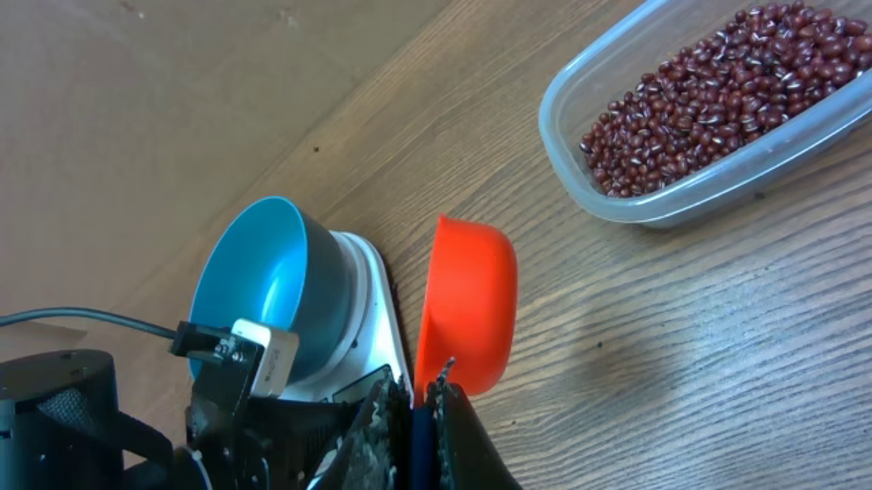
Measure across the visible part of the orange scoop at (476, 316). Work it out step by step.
Real size ≈ 2.7 cm
Edges: (425, 309), (514, 322)
Size in pixels = √((514 − 425)² + (322 − 309)²) = 90 px
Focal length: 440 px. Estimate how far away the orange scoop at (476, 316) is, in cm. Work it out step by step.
Distance = focal length × real size / size in pixels = 440 × 2.7 / 90 = 13.2 cm
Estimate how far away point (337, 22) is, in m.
0.50
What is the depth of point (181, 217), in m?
0.69
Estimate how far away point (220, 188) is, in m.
0.66
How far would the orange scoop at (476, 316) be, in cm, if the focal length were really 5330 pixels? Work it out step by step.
Distance = focal length × real size / size in pixels = 5330 × 2.7 / 90 = 159.9 cm
